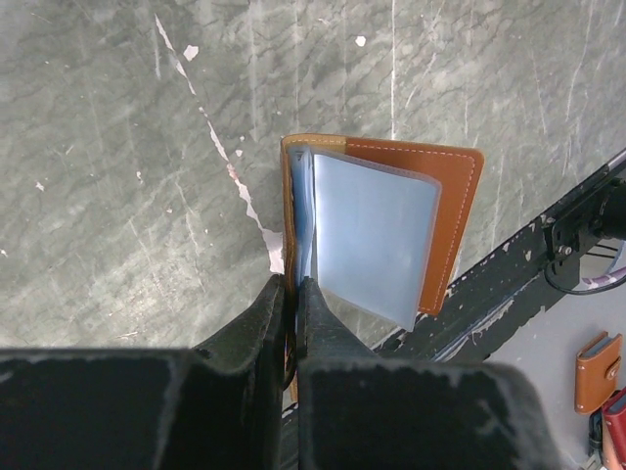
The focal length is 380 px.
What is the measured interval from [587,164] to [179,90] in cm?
42.3

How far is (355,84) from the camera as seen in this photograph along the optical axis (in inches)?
10.25

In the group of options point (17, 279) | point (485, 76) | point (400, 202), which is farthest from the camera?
point (485, 76)

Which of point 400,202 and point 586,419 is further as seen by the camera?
point 586,419

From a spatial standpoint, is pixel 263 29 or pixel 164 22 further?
pixel 263 29

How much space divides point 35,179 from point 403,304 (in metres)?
0.194

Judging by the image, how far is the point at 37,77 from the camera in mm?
182

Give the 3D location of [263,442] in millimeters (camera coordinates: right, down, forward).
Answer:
(-9, 36, 67)

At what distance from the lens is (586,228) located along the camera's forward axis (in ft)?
1.383

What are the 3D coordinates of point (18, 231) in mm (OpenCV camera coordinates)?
(-150, -3, 194)

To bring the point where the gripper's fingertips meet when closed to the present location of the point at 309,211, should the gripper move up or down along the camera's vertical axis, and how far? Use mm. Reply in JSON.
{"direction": "up", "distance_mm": 29}

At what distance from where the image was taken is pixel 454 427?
3.1 centimetres

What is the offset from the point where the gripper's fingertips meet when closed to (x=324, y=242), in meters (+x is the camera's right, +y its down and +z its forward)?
(0.004, -0.017, 0.028)

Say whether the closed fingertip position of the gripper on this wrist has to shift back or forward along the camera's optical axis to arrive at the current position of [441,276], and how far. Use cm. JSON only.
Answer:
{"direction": "forward", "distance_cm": 4.8}

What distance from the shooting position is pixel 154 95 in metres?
0.206

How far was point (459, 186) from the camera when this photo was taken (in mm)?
163

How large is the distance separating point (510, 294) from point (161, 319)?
0.344 metres

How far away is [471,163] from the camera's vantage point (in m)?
0.156

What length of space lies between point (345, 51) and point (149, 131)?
13.5cm

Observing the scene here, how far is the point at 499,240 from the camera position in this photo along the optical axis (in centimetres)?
37.4

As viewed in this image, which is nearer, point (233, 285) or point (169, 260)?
point (169, 260)

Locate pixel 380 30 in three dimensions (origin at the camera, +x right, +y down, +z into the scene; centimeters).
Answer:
(4.7, -14.1, 25.9)

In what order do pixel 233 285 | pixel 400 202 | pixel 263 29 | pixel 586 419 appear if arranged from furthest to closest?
pixel 586 419
pixel 233 285
pixel 263 29
pixel 400 202

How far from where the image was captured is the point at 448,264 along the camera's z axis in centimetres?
19.2

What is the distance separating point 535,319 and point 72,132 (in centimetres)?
47.3

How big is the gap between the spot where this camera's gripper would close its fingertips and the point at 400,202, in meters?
0.050

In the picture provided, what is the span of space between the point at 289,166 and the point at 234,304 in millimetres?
141
